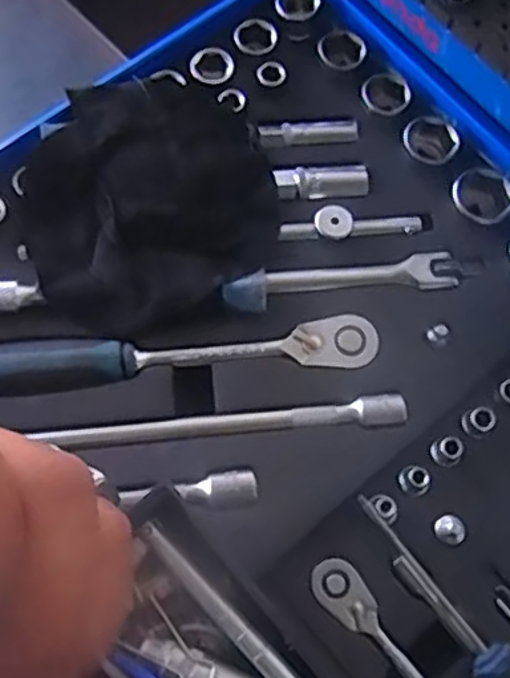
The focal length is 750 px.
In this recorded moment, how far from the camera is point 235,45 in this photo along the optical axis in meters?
0.493

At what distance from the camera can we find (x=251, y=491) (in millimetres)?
411

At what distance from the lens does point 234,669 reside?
34.5 cm

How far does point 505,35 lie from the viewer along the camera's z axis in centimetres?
41.8

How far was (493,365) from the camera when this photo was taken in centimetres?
43.9

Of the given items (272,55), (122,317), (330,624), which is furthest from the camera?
(272,55)

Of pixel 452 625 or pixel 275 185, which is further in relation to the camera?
pixel 275 185

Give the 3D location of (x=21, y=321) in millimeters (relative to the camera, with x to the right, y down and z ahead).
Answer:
(-134, -10, 434)

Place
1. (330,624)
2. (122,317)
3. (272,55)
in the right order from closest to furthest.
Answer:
(330,624) < (122,317) < (272,55)

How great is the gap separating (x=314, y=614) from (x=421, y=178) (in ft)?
0.894

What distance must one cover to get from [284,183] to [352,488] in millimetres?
193

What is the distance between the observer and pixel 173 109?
0.469 m

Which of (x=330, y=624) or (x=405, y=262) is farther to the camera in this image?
(x=405, y=262)

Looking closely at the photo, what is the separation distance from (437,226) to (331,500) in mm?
186

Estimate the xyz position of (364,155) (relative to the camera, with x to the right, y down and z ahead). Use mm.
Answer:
(71, -118, 484)

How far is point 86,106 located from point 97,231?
82 mm

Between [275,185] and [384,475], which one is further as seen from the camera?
[275,185]

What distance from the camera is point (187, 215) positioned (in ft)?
1.468

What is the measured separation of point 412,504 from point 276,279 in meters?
0.152

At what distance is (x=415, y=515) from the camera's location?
0.412 m

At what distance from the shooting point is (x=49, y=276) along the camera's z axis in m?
0.442

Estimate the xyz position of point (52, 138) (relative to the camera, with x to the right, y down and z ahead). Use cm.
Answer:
(-12.2, -12.1, 45.5)

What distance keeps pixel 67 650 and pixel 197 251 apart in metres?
0.315
